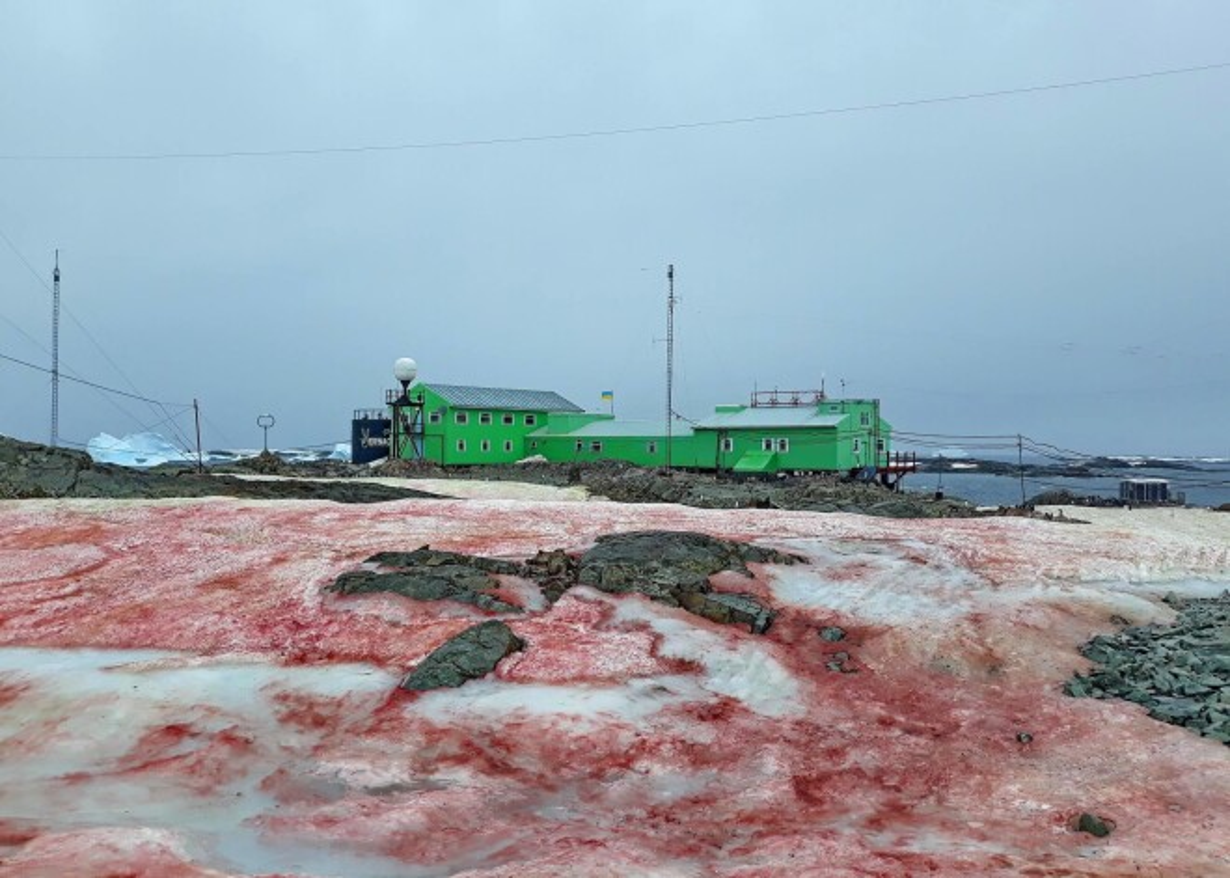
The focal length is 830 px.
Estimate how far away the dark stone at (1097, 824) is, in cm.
880.5
